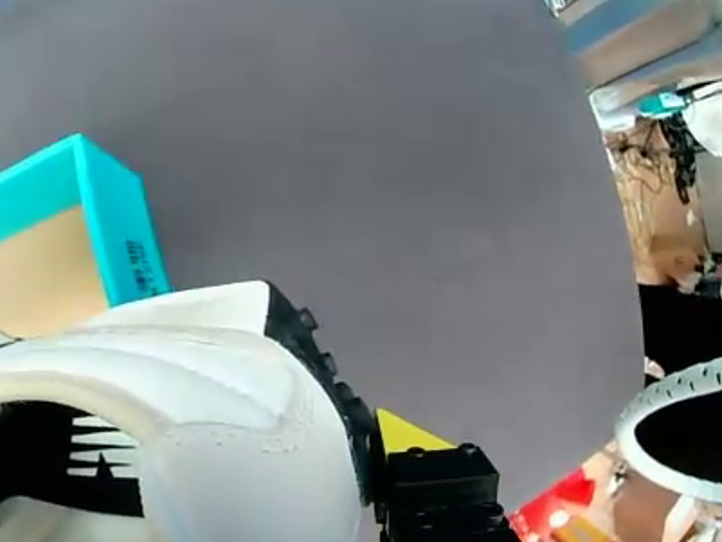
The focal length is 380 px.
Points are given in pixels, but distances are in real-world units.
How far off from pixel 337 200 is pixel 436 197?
11.4 cm

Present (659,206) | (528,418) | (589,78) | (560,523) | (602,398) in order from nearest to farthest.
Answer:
(528,418), (602,398), (589,78), (560,523), (659,206)

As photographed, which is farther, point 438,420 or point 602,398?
point 602,398

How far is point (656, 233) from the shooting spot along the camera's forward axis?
156.3 centimetres

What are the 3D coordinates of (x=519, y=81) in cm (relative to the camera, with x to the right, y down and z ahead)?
(22.4, -26.2, 45.3)

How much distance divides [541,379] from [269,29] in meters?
0.561

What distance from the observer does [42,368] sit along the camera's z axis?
61 millimetres

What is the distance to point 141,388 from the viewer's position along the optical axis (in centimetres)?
6.4

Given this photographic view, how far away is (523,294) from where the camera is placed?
1.488 ft

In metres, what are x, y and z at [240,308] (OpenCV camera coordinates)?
(-0.037, 0.012, 0.111)

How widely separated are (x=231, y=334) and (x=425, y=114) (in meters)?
0.399

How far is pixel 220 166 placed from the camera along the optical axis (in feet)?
1.184

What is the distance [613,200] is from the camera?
0.501m

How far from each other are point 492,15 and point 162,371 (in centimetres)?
59.5

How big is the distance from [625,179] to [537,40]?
1.455 m

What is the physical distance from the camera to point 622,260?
507mm

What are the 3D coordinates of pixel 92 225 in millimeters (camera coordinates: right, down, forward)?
(-178, -30, 207)

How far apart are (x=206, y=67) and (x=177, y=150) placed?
10.2cm

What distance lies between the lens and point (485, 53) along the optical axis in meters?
0.439

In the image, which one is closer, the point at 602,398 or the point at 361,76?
the point at 361,76

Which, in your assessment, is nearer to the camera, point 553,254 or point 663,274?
point 553,254

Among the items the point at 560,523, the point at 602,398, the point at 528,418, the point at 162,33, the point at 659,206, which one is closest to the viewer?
the point at 162,33

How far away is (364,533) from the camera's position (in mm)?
407
